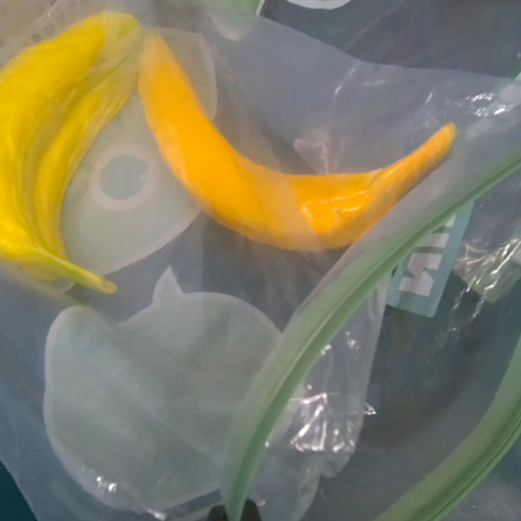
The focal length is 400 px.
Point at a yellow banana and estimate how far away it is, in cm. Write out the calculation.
Location: (17, 112)
Edge pixels: (28, 273), (52, 38)
Size in pixels = √((52 − 28)² + (273 − 38)²) = 236 px
True size ≈ 10.9 cm
Depth = focal length × true size ÷ size in pixels = 400 × 10.9 ÷ 236 = 18.5 cm
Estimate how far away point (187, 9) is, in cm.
22.4
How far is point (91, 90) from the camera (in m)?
0.205
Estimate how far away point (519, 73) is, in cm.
18.7
